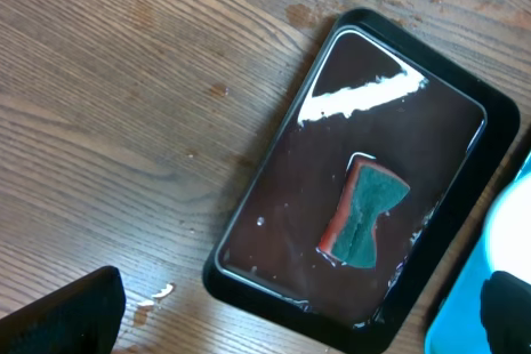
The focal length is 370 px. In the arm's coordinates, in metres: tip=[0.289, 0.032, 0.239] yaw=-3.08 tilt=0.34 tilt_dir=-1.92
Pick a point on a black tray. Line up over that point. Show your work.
Black tray: pixel (364, 342)
Spot straight below the gripper: (264, 154)
Error right in the picture ~ 0.097 m
Error up in the picture ~ -0.183 m
Picture right, in the arm's axes = (cos(yaw), sin(yaw)) = (cos(-3.08), sin(-3.08)) = (-0.998, -0.062)
Picture up, in the arm's axes = (-sin(yaw), cos(yaw)) = (0.062, -0.998)
Move = error right * picture right + error up * picture up = 0.097 * (-0.998, -0.062) + (-0.183) * (0.062, -0.998) = (-0.108, 0.177) m
Goal = tip + move = (0.289, 0.032) + (-0.108, 0.177) = (0.181, 0.209) m
Distance to move = sqrt((-0.108)**2 + 0.177**2) = 0.207 m
Lined up before the move (within 0.02 m)? 0.207 >= 0.02, so no
